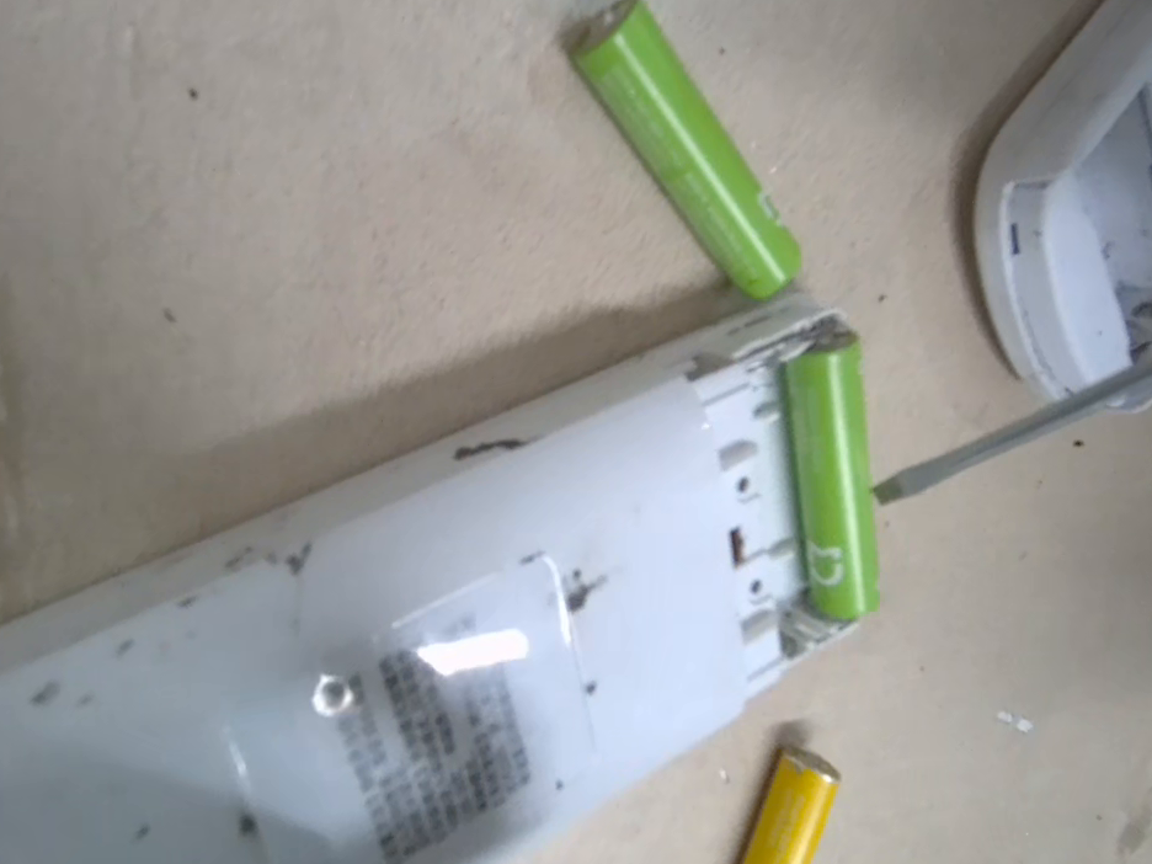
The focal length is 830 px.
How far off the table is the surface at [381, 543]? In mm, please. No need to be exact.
Its height is 15 mm.

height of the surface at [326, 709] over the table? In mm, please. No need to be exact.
Its height is 17 mm.

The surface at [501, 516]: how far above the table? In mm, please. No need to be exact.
Its height is 16 mm.

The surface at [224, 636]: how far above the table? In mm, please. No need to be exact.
Its height is 16 mm.

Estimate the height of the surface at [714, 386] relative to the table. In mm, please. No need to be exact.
Its height is 15 mm.

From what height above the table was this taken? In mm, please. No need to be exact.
It's 100 mm up.

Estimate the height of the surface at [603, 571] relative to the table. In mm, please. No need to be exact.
Its height is 17 mm.

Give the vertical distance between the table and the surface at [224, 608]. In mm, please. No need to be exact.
It's 15 mm up.

